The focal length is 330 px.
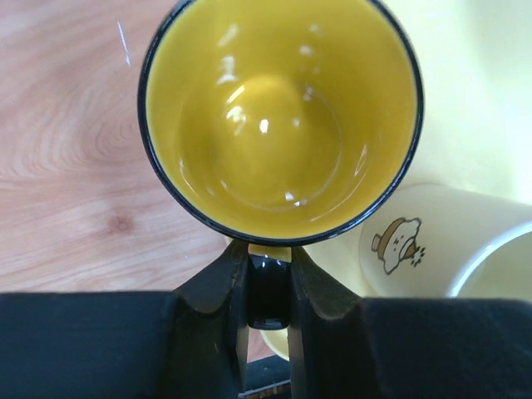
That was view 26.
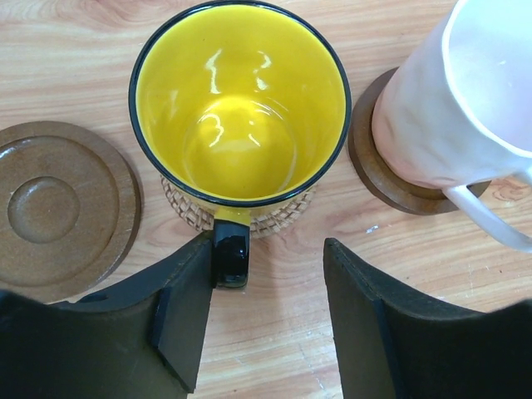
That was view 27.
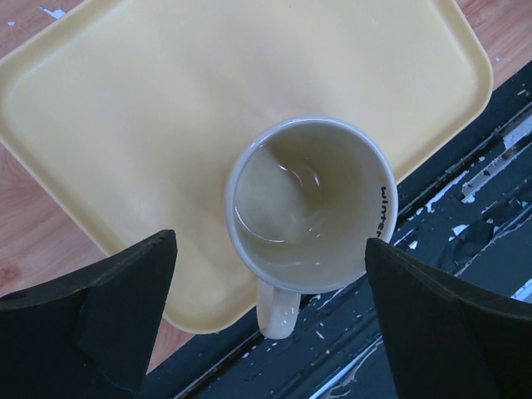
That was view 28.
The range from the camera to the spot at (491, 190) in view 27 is 24 centimeters.
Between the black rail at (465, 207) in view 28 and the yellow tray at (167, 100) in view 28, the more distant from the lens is the black rail.
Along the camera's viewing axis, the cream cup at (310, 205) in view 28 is 24 centimeters out.
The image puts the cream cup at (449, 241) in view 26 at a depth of 12 centimeters.
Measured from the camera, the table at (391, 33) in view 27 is 25 centimeters away.
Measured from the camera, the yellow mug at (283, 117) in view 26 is 15 centimeters away.
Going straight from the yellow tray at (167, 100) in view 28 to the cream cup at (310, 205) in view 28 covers 12 centimeters.
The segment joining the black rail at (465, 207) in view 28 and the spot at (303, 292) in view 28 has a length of 19 centimeters.
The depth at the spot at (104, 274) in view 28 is 9 centimeters.
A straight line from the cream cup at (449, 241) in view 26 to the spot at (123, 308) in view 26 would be 12 centimeters long.
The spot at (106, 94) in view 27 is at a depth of 22 centimeters.
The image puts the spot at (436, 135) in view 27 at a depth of 16 centimeters.
